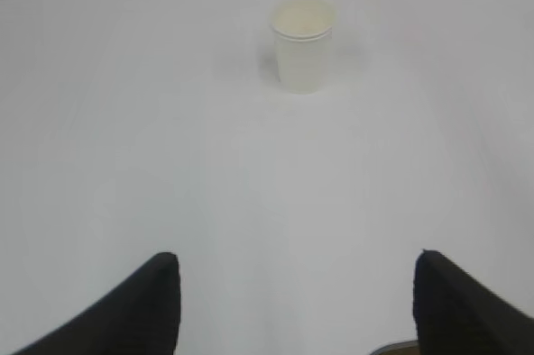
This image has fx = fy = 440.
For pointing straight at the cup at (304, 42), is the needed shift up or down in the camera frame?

up

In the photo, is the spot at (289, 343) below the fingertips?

yes

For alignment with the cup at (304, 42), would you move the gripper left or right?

right

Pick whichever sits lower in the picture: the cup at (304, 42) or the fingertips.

the fingertips

